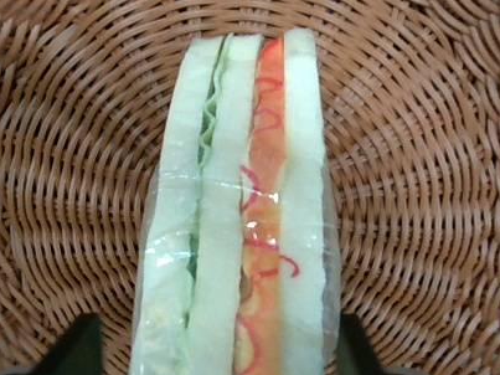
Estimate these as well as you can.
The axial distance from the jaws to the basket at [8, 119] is 2.2 inches.
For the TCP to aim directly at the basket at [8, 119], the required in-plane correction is 3.7 inches to the left and 2.7 inches up.
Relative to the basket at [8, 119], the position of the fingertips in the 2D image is lower.
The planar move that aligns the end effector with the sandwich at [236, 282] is 0.3 inches to the right and 1.2 inches up.
